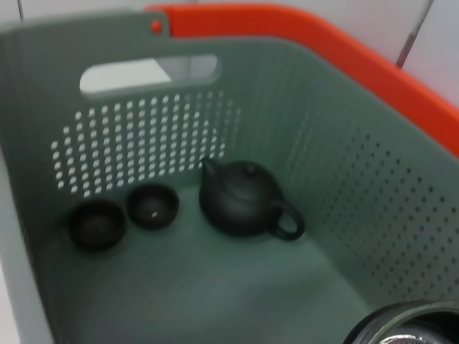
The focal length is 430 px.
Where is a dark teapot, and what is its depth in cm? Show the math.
Pixel: (241, 198)
Edge pixels: (199, 194), (287, 202)
Span in the image = sqrt((287 - 199)**2 + (202 - 194)**2) = 88 px
Real span ~ 8.3 cm
Depth = focal length * real span / span in the image = 430 * 8.3 / 88 = 40.6 cm
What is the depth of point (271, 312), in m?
0.36
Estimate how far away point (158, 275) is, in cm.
36.4
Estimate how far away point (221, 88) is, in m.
0.36
